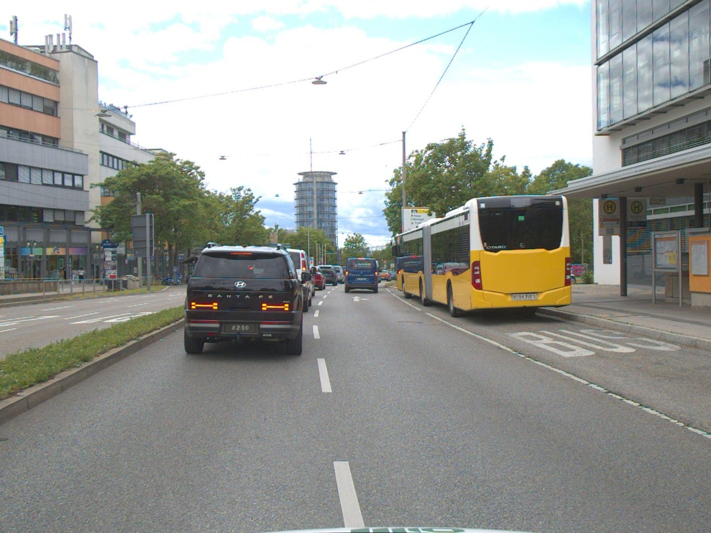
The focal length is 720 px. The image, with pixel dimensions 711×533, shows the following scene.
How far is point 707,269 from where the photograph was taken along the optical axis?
58.8 ft

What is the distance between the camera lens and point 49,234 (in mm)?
73646

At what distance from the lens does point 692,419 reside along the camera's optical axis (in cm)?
720

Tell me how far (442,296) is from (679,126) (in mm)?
12695

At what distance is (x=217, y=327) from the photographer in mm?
10535

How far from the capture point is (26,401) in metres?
7.14

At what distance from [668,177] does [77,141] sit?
2875 inches

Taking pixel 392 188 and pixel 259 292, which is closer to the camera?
pixel 259 292

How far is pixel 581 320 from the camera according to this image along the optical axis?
17.6m

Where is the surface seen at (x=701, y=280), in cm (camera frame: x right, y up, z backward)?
(888, -33, -1826)

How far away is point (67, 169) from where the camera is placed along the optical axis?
252 ft

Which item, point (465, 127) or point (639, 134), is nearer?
point (639, 134)

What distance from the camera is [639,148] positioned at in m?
30.8

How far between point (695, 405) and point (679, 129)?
75.2 ft

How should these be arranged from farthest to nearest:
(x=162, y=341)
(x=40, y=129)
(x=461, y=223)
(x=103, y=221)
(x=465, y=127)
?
(x=40, y=129)
(x=103, y=221)
(x=465, y=127)
(x=461, y=223)
(x=162, y=341)

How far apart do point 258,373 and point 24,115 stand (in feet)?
242

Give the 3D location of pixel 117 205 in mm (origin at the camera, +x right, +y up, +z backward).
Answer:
(-23302, 5647, -70713)

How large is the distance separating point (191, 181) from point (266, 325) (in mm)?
63357

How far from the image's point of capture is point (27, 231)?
2796 inches

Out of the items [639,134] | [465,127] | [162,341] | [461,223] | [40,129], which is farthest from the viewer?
[40,129]

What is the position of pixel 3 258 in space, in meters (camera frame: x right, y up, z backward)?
(-27.70, 0.59, -57.08)

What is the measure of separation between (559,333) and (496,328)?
2164 mm

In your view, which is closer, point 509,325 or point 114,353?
point 114,353
